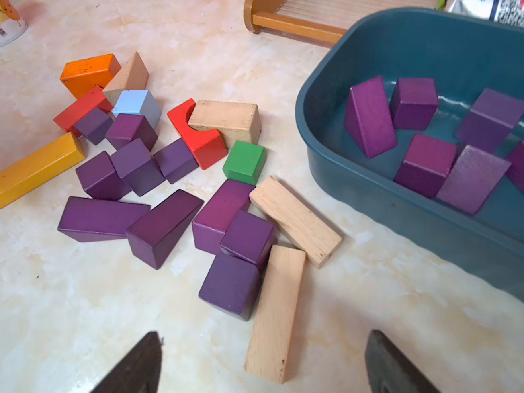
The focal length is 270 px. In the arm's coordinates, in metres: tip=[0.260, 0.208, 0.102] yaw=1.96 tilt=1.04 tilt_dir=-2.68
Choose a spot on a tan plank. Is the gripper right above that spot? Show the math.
Tan plank: pixel (276, 310)
Going straight down, the gripper lands at: (278, 360)
Error right in the picture ≈ -0.001 m
Error up in the picture ≈ 0.025 m
Picture right, in the arm's axes = (cos(yaw), sin(yaw)) = (cos(1.96), sin(1.96)) = (-0.379, 0.925)
Picture up, in the arm's axes = (-sin(yaw), cos(yaw)) = (-0.925, -0.379)
Move = error right · picture right + error up · picture up = -0.001 · (-0.379, 0.925) + 0.025 · (-0.925, -0.379) = (-0.023, -0.010) m
Goal = tip + move = (0.260, 0.208) + (-0.023, -0.010) = (0.237, 0.198) m
Length of the move = √((-0.023)² + (-0.010)²) = 0.025 m
Lined up (within 0.02 m)? 0.025 ≥ 0.02, so no
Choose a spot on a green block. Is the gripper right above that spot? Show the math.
Green block: pixel (246, 157)
Going straight down, the gripper lands at: (278, 360)
Error right in the picture ≈ -0.024 m
Error up in the picture ≈ 0.143 m
Picture right, in the arm's axes = (cos(yaw), sin(yaw)) = (cos(1.96), sin(1.96)) = (-0.379, 0.925)
Picture up, in the arm's axes = (-sin(yaw), cos(yaw)) = (-0.925, -0.379)
Move = error right · picture right + error up · picture up = -0.024 · (-0.379, 0.925) + 0.143 · (-0.925, -0.379) = (-0.123, -0.076) m
Goal = tip + move = (0.260, 0.208) + (-0.123, -0.076) = (0.137, 0.132) m
Length of the move = √((-0.123)² + (-0.076)²) = 0.145 m
Lined up (within 0.02 m)? 0.145 ≥ 0.02, so no
